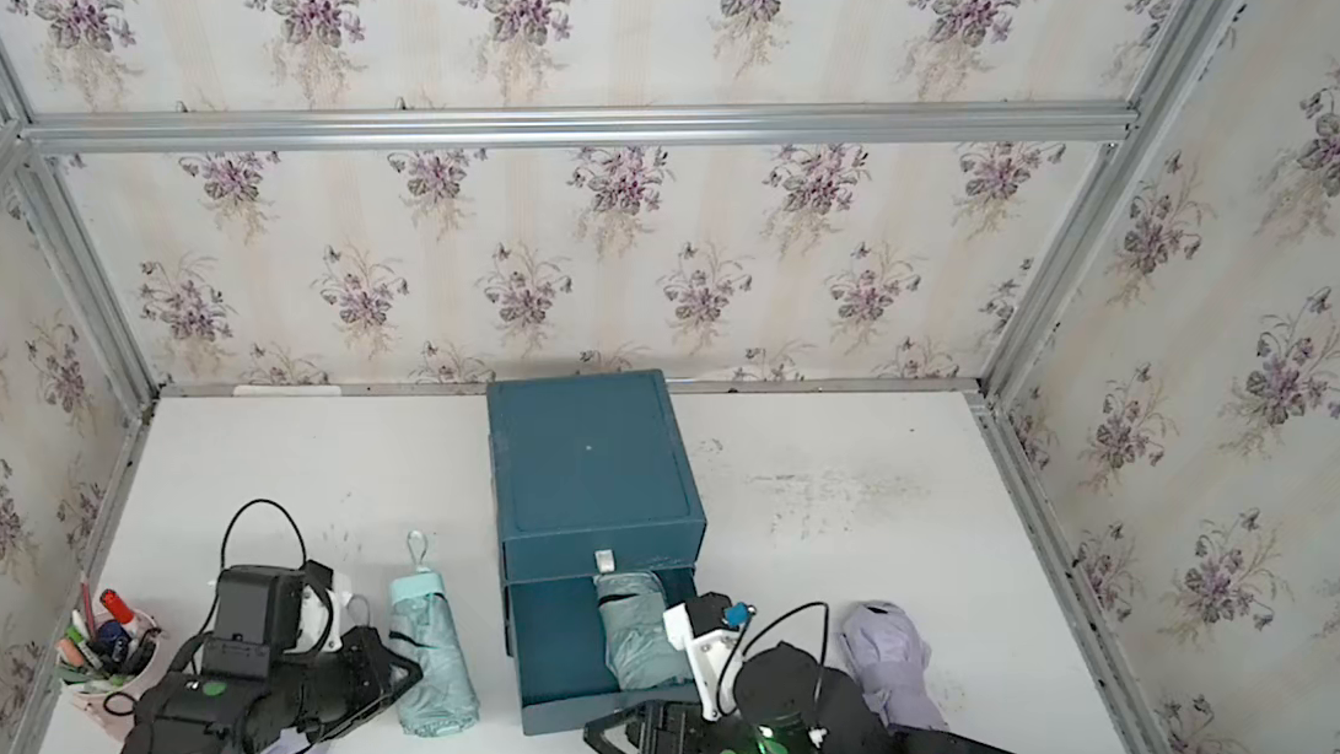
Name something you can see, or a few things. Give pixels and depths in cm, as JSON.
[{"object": "cup of coloured pens", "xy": [101, 631], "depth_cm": 87.7}]
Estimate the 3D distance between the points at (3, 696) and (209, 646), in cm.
46.4
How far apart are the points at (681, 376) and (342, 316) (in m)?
0.472
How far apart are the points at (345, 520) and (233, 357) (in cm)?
30.9
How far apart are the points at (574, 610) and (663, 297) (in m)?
0.482
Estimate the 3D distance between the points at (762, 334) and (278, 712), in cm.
83.9
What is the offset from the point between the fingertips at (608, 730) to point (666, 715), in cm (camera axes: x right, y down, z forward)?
3.6, -3.3, -7.7
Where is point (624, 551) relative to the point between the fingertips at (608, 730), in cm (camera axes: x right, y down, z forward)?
2.3, -13.2, 11.6
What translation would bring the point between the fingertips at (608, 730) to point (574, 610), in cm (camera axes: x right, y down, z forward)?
-2.1, -6.8, 17.7
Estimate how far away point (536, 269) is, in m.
1.146
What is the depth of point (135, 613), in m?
0.881
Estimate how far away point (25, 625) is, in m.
0.979
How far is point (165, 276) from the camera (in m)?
1.128
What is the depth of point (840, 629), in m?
0.967
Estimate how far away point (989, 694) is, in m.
0.950
